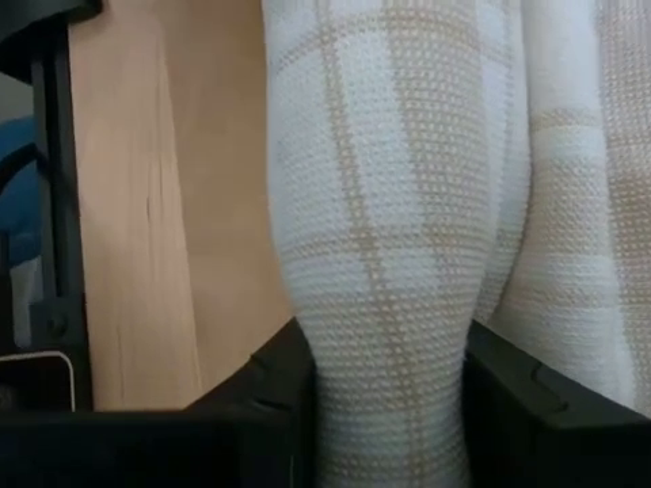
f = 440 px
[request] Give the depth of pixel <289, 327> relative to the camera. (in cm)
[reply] 9.1 cm.
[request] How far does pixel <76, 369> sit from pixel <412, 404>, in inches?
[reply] 4.5 in.
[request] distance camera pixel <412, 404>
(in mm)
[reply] 70 mm.
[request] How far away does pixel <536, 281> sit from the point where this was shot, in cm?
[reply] 9.4 cm.
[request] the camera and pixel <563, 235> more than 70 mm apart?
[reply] Yes.
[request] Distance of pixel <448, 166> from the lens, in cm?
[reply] 6.9 cm.
